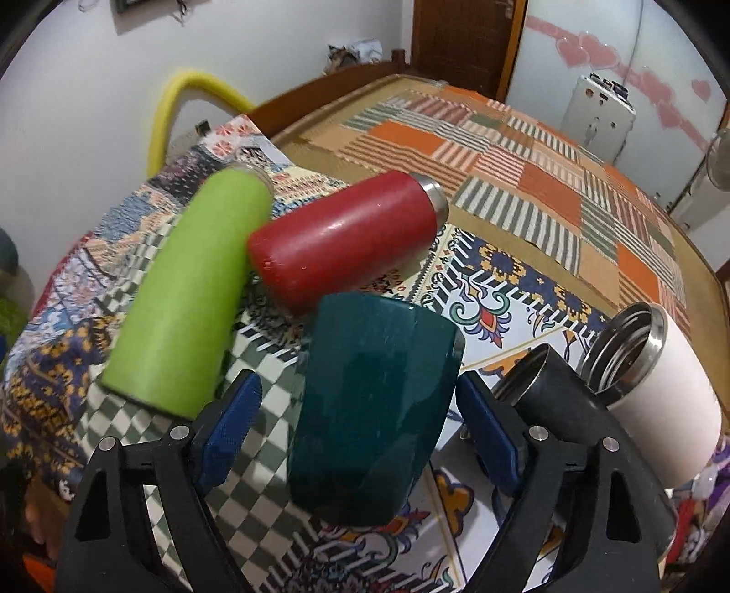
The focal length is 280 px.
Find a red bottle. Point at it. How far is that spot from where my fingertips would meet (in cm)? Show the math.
Where the fingertips would meet: at (359, 380), depth ≈ 12.9 cm
Red bottle: at (342, 236), depth ≈ 14.5 cm
Forward = object depth - fingertip depth = 14.5 - 12.9 = 1.6 cm
Right of the fingertips ≈ -0.8 cm
Down from the fingertips ≈ -7.1 cm
Total distance = √(forward² + right² + down²) = √(1.6² + (-0.8)² + (-7.1)²) = 7.3 cm
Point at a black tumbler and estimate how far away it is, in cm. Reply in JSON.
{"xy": [548, 383], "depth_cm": 9.0}
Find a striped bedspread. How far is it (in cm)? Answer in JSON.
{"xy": [525, 150], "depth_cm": 62.1}
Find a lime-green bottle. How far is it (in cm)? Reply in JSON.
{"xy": [186, 292], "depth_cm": 12.4}
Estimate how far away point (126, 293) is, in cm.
22.4
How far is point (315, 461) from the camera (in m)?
0.089
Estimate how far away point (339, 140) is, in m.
0.612
